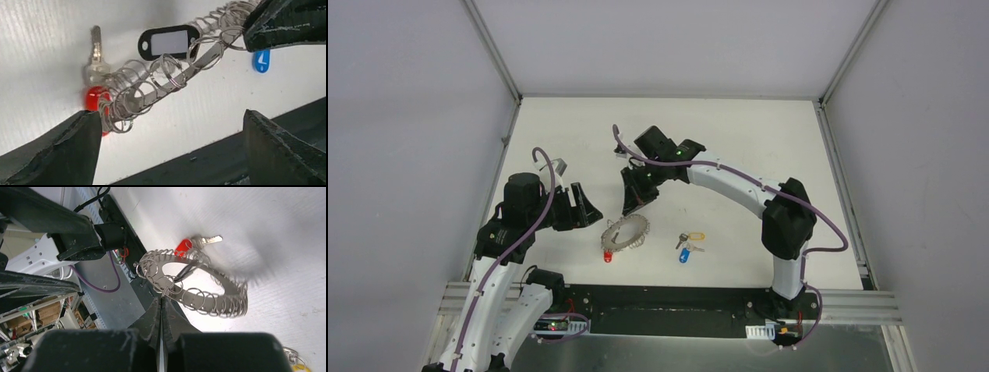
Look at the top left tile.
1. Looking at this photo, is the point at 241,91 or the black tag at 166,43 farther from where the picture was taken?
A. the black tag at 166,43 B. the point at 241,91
B. the point at 241,91
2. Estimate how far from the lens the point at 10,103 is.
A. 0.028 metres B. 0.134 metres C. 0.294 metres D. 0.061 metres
C. 0.294 metres
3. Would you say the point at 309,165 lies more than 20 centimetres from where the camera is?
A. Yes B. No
B. No
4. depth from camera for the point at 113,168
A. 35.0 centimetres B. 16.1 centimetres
A. 35.0 centimetres
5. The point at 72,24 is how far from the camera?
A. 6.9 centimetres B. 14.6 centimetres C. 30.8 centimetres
C. 30.8 centimetres
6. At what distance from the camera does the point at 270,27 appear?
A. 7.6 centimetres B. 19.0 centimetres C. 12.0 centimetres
B. 19.0 centimetres
